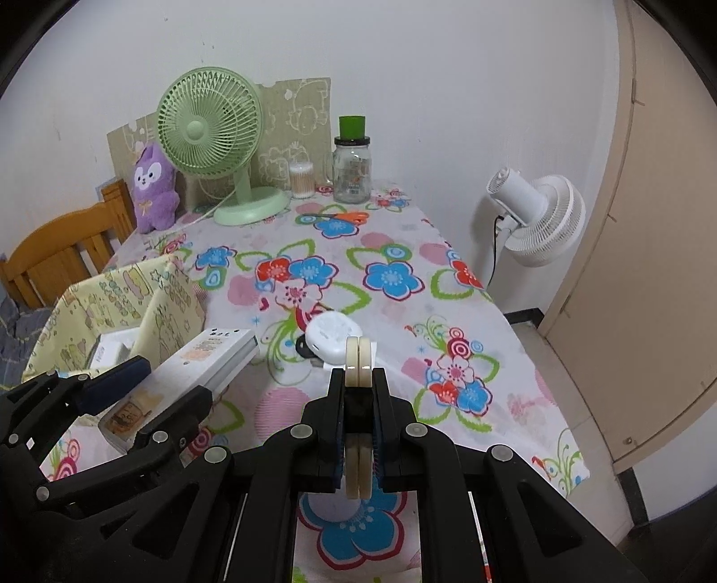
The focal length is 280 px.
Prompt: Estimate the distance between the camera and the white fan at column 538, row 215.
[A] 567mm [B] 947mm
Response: A

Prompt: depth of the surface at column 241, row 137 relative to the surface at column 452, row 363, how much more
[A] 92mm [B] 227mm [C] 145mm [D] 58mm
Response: A

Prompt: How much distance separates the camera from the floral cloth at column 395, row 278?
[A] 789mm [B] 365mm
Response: B

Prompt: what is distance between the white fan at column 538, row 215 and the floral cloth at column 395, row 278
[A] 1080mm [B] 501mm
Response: B

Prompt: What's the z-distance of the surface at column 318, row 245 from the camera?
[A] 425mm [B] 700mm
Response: A

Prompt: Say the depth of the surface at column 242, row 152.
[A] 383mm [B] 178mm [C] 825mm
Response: A

